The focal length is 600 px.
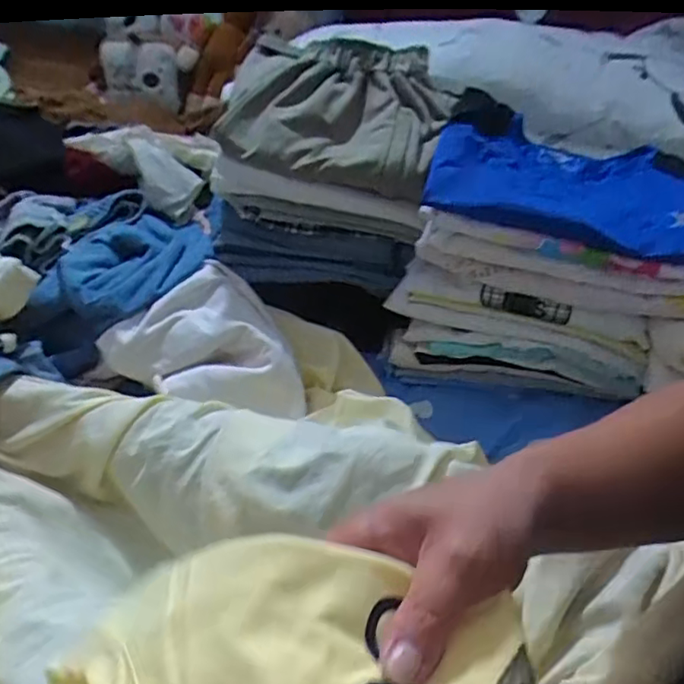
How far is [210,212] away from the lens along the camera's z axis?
82.2cm

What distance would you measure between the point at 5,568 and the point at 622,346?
2.014 feet

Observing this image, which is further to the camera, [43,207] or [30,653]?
[43,207]

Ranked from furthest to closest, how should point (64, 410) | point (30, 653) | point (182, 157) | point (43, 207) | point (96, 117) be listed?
point (96, 117)
point (182, 157)
point (43, 207)
point (64, 410)
point (30, 653)

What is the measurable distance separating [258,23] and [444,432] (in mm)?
903

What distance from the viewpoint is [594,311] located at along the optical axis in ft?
1.961

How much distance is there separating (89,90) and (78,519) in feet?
3.238

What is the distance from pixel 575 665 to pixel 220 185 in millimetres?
564

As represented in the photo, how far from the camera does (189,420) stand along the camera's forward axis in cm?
53.9

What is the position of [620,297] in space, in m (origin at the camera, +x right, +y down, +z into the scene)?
(0.270, -0.043, 0.578)

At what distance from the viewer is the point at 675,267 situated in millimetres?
551

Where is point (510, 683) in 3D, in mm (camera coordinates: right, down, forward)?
(63, 128, 225)

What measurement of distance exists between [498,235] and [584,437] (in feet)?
0.944

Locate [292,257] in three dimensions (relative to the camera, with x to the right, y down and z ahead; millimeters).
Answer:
(-60, -102, 721)

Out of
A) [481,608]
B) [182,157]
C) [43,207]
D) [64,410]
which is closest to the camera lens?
[481,608]

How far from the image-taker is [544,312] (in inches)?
24.33

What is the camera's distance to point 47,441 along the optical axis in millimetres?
570

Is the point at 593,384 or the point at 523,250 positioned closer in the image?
the point at 523,250

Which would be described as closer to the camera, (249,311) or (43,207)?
(249,311)

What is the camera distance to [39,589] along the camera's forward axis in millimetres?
466

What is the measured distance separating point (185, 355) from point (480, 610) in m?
0.459

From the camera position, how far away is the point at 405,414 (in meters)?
0.597

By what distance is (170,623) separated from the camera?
0.254 metres
